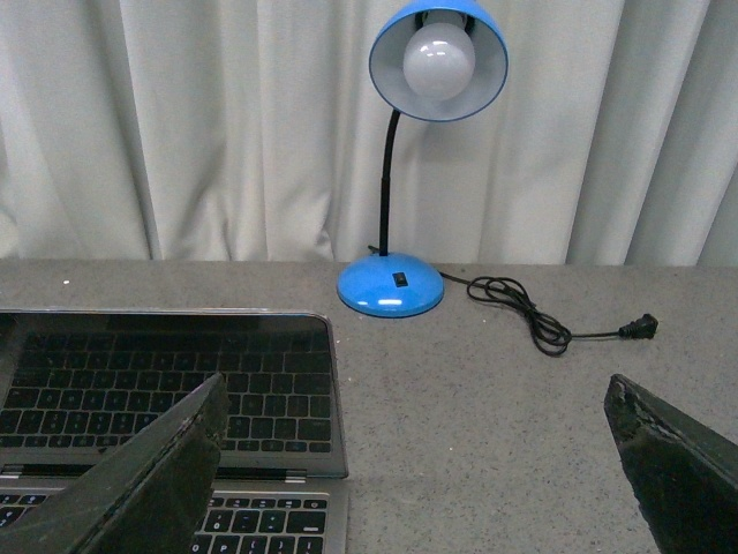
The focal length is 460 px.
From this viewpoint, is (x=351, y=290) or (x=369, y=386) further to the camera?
(x=351, y=290)

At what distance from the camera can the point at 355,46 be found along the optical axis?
542 mm

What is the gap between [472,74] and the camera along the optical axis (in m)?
0.38

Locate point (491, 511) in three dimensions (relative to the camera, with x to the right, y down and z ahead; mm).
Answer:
(91, 172, 342)

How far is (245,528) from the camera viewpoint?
12.66 inches

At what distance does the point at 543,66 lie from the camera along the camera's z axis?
54.8cm

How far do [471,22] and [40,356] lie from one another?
38.1 cm

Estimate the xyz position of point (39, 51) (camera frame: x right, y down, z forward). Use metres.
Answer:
(-0.374, -0.261, 0.515)

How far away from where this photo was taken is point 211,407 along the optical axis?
0.09m

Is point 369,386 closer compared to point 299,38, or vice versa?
point 369,386

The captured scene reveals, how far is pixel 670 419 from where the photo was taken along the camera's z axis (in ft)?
0.28

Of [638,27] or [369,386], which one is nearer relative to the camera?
[369,386]

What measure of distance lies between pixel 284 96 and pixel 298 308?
25.4cm

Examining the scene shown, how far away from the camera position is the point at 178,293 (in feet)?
1.96

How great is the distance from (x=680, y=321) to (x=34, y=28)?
32.40 inches

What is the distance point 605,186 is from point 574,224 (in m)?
0.07

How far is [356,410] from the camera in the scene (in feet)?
1.40

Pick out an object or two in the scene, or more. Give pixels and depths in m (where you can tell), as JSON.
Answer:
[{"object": "blue desk lamp", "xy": [391, 286], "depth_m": 0.569}, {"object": "loose black cord", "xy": [542, 324]}]
